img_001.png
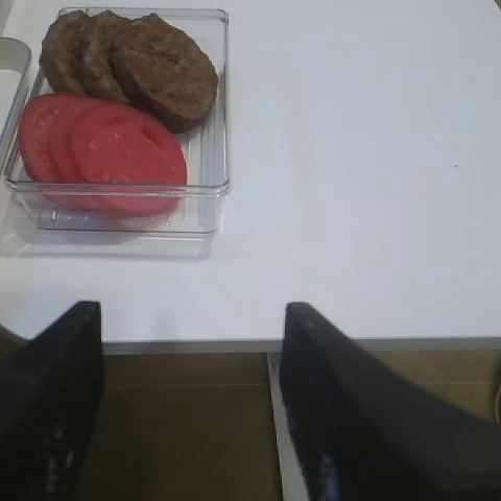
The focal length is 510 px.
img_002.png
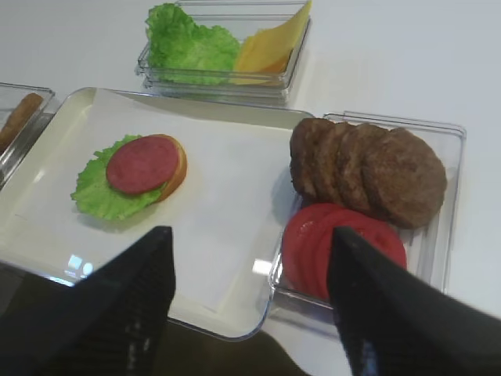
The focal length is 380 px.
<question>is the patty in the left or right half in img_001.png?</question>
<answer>left</answer>
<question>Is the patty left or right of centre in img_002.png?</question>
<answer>right</answer>
